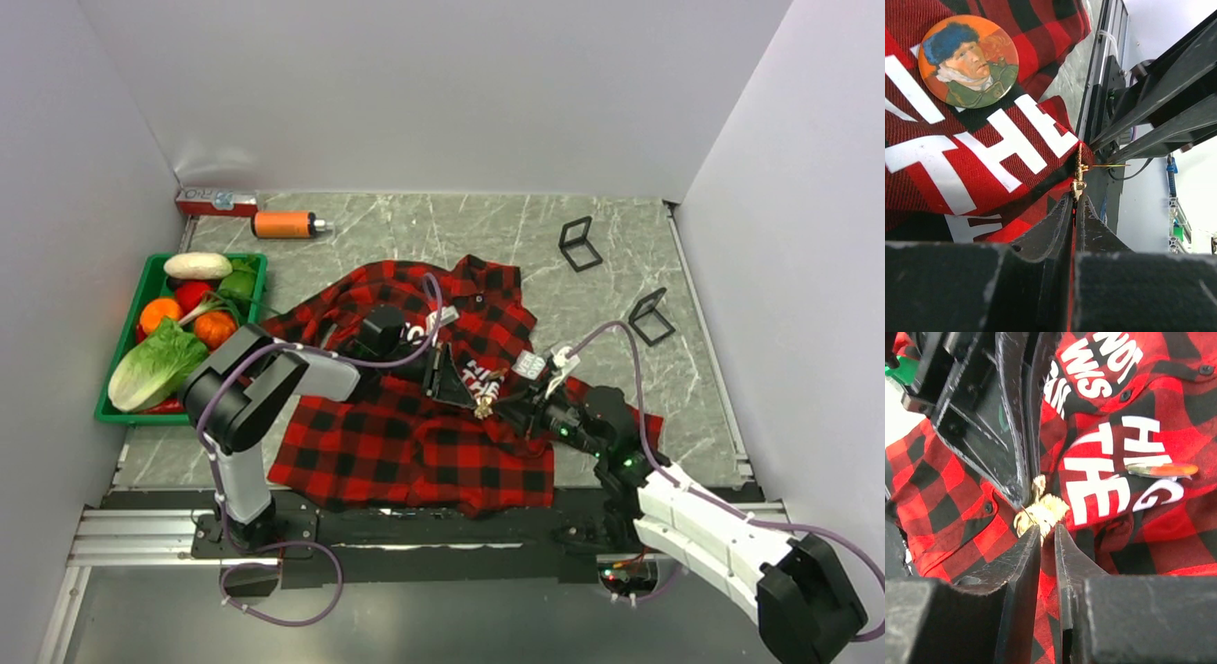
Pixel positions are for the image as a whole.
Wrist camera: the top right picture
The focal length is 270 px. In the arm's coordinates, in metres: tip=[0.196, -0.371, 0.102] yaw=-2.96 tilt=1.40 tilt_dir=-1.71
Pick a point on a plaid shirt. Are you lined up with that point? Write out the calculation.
Plaid shirt: pixel (909, 187)
Going straight down, the gripper lands at: (968, 211)
Error right in the image ≈ -0.072 m
Error up in the image ≈ -0.006 m (measured in the arm's xy plane; from this camera angle, the point appears above the landing spot)
Image right, in the arm's axes = (cos(yaw), sin(yaw)) = (cos(-2.96), sin(-2.96)) = (-0.984, -0.181)
Image up, in the arm's axes = (-sin(yaw), cos(yaw)) = (0.181, -0.984)
Move = error right · image right + error up · image up = -0.072 · (-0.984, -0.181) + (-0.006) · (0.181, -0.984) = (0.070, 0.019) m
Target = tip + move = (0.196, -0.371) + (0.070, 0.019) = (0.266, -0.352) m
Distance to move = √(0.070² + 0.019²) = 0.073 m
Lined up (within 0.02 m)? 0.073 ≥ 0.02, so no
